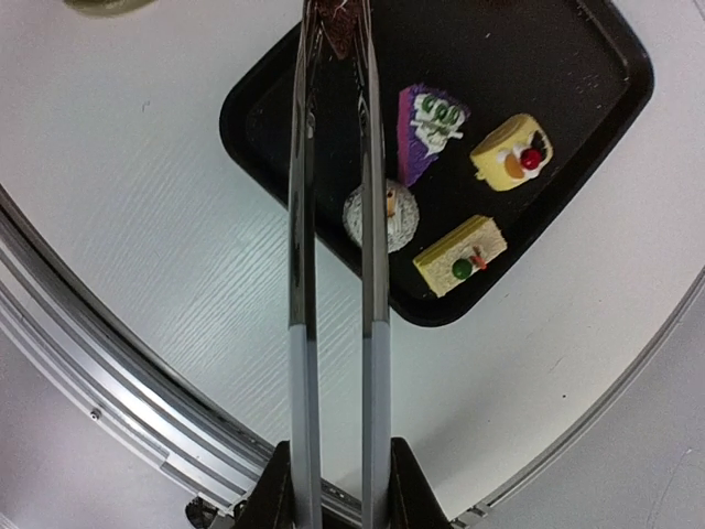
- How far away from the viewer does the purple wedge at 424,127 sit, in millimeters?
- 239 mm
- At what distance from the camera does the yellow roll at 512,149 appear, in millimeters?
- 232 mm
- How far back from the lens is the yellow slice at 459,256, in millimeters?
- 262 mm
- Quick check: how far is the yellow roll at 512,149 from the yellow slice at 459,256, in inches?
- 3.3 in
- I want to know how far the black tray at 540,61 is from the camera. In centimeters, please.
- 26.2 cm
